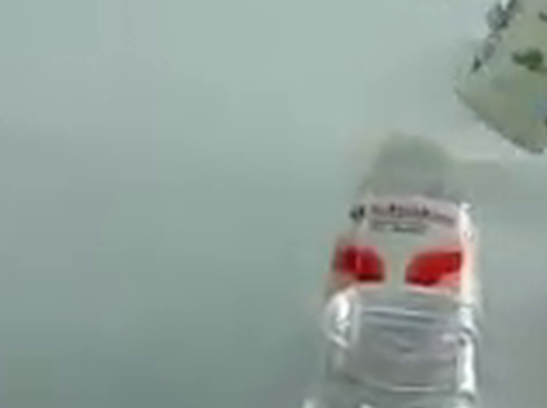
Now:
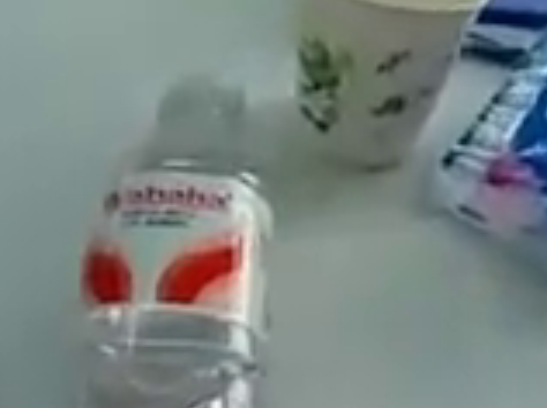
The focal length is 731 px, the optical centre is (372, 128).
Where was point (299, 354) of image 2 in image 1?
[487, 361]
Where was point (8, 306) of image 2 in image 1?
[235, 306]
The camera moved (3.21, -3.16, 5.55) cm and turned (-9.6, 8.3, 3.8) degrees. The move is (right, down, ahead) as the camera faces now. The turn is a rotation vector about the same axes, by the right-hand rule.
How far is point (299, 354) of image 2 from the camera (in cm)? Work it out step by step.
In image 1: (487, 361)
Lens distortion: too large to triangulate
Depth ≈ 22.7 cm
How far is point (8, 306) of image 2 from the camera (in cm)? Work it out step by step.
In image 1: (235, 306)
Lens distortion: too large to triangulate
Depth ≈ 21.9 cm
